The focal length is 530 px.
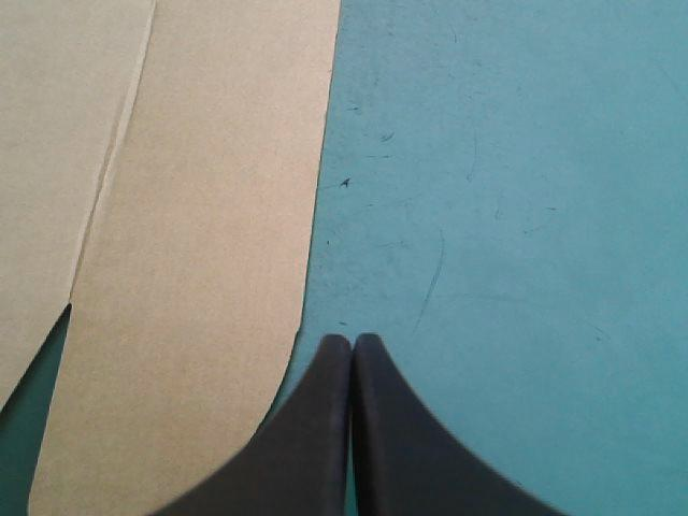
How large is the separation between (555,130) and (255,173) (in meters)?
0.155

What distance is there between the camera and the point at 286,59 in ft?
0.917

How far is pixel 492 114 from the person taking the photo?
0.910ft

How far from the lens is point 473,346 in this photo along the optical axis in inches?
9.37

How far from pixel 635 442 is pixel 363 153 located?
0.177 meters

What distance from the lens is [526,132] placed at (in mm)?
275

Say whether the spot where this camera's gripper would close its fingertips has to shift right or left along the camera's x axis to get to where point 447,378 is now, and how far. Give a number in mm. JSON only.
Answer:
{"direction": "right", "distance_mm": 44}

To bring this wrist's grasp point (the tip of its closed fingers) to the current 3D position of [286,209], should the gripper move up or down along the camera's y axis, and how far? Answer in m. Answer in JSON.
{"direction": "up", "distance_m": 0.044}

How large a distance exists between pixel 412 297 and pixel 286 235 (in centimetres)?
6.5

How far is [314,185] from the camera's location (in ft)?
0.843

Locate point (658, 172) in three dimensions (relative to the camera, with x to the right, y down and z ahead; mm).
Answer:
(160, -31, 271)

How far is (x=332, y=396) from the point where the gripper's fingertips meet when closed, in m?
0.032

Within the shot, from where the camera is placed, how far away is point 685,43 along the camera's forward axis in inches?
11.72

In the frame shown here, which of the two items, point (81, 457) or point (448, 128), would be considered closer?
point (81, 457)

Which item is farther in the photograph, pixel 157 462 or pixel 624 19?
pixel 624 19

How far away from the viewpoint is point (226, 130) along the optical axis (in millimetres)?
264

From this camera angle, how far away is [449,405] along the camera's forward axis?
0.229 metres

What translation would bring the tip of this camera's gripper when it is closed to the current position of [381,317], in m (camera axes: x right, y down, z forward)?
(0.016, 0.006, 0.117)

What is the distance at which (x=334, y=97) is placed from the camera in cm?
27.6

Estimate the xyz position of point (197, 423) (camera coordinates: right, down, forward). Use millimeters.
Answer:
(-60, 78, 219)

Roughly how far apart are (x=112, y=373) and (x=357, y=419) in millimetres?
161

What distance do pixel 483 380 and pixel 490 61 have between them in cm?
16.7

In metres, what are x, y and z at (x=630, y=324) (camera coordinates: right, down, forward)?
(0.132, 0.042, 0.245)

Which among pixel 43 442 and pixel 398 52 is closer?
pixel 43 442

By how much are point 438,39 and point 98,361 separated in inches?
9.12
